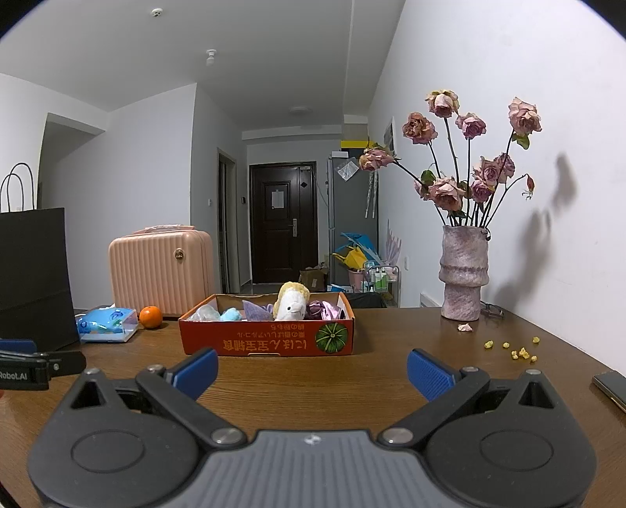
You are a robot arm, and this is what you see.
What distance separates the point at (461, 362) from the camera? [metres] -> 0.451 m.
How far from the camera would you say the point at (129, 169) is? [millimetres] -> 2658 mm.
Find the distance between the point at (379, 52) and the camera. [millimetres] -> 1908 mm.
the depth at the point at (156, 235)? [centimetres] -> 67.3 cm.
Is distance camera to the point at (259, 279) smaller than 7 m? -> Yes.
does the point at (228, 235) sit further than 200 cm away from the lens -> Yes.
